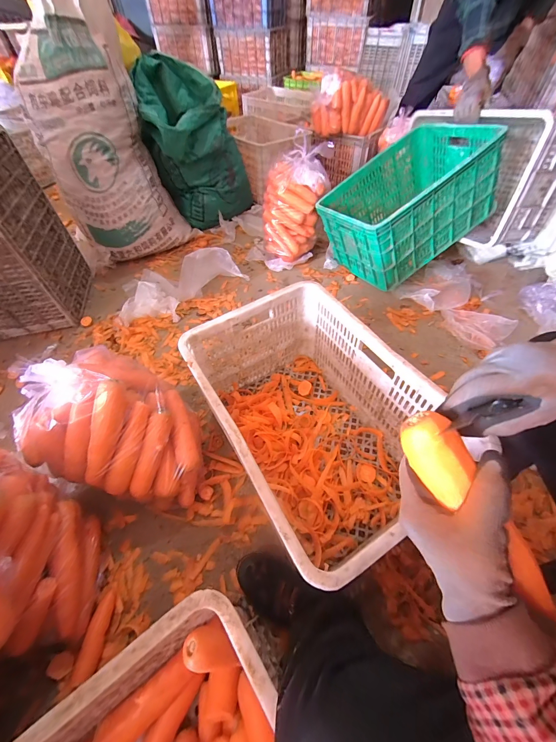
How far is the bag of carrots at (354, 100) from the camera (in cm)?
138.8
